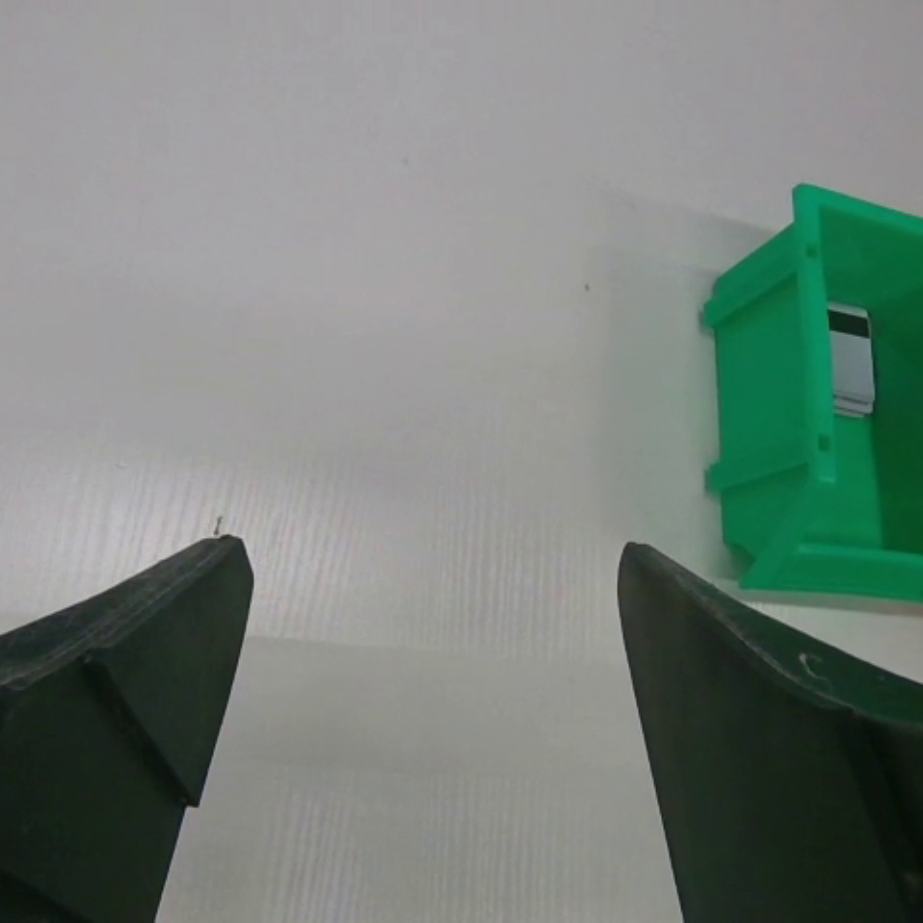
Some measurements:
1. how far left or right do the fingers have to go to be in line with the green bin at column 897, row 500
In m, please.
right 0.233
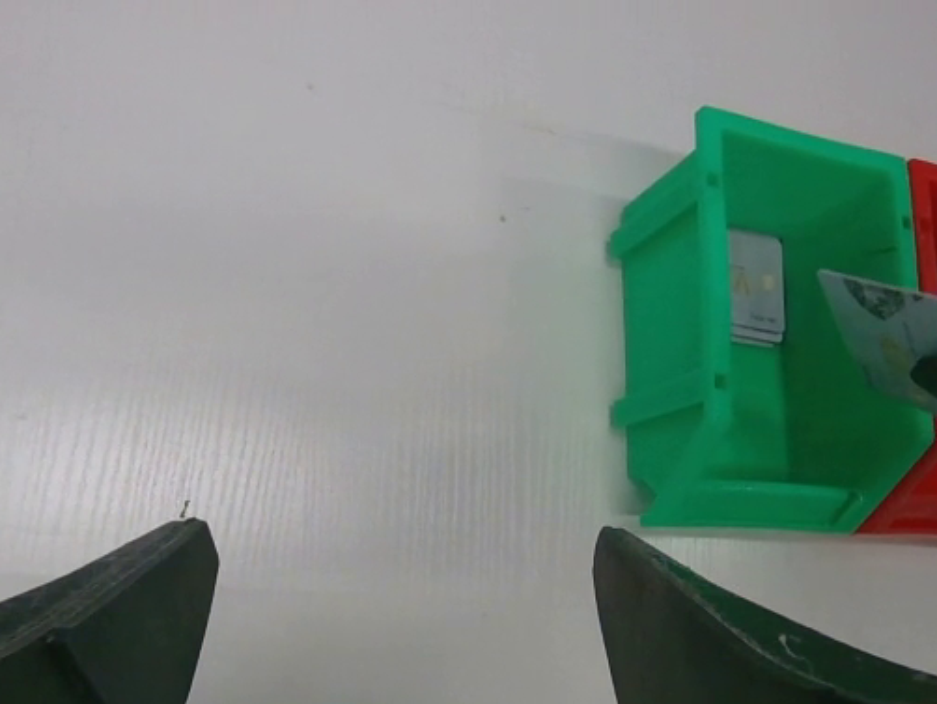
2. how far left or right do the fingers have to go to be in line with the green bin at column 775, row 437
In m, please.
right 0.191
